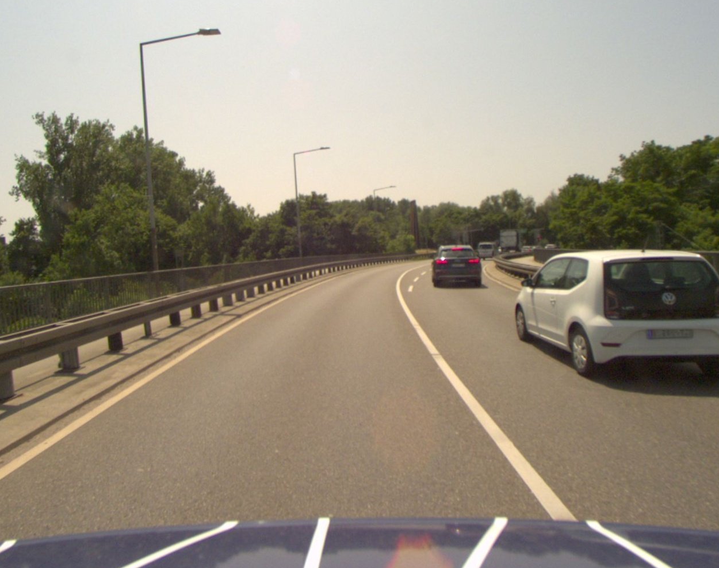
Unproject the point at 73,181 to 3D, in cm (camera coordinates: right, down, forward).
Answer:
(-4387, -1556, 7584)

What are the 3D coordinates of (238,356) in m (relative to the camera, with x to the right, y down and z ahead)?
(-2.04, 1.18, 8.56)

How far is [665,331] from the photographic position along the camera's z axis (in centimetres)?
476

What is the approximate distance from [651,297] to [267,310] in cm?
1114

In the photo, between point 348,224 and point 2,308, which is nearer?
point 2,308

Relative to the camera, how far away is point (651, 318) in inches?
192

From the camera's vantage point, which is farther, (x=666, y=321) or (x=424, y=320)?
(x=424, y=320)

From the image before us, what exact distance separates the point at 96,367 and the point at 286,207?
55905 mm

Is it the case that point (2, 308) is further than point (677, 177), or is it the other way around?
point (677, 177)

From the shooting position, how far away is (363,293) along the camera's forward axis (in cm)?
1967

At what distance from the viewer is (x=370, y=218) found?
64.7m

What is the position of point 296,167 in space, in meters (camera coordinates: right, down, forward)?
(-4.72, -8.38, 36.91)

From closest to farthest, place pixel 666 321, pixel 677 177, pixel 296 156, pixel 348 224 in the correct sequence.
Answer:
pixel 666 321
pixel 296 156
pixel 348 224
pixel 677 177

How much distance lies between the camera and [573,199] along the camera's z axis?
76.7 meters

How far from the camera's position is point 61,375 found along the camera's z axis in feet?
21.3

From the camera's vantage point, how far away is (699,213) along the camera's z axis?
225ft

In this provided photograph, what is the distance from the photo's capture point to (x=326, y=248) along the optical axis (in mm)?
57354

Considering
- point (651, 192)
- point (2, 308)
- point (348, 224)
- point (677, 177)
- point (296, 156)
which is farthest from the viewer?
point (677, 177)

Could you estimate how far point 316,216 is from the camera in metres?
62.1

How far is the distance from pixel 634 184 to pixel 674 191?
4760 millimetres

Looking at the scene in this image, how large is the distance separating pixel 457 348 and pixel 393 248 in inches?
2475

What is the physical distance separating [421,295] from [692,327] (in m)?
14.1

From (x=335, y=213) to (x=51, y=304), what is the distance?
5434cm
